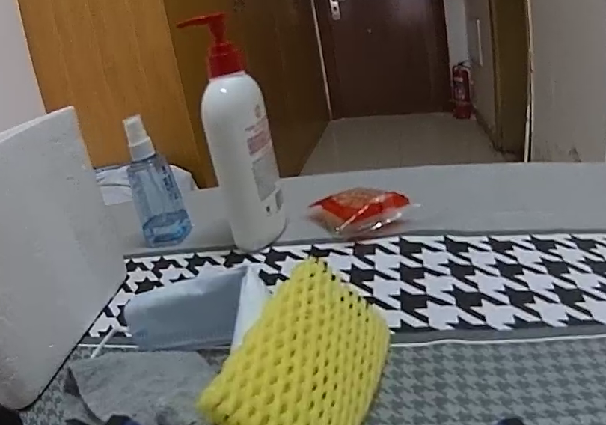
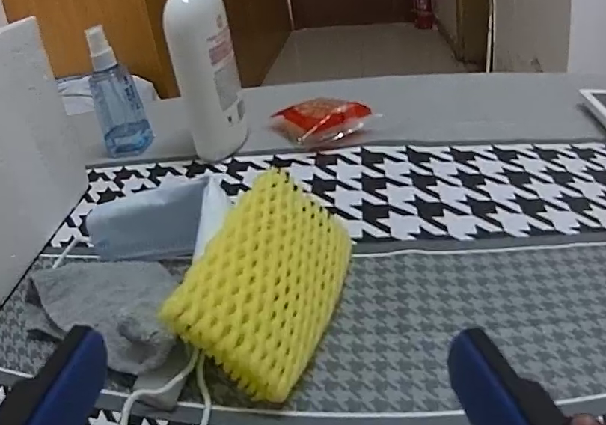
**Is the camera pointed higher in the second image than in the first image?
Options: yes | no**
no

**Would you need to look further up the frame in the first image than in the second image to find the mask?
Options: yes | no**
no

